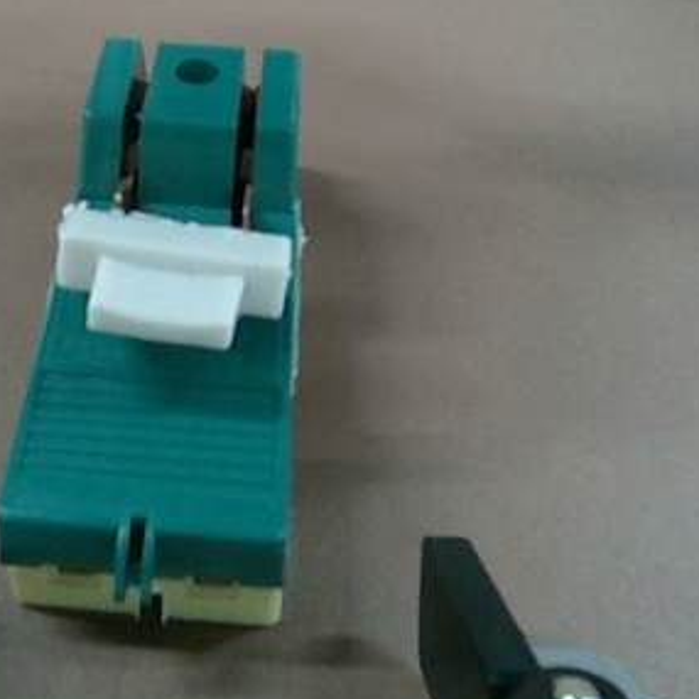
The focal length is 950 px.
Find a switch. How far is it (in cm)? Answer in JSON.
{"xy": [158, 398], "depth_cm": 15.2}
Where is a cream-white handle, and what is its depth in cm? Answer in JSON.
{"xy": [168, 275], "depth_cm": 15.1}
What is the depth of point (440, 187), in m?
0.238
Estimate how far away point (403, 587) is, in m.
0.161
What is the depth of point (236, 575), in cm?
14.0
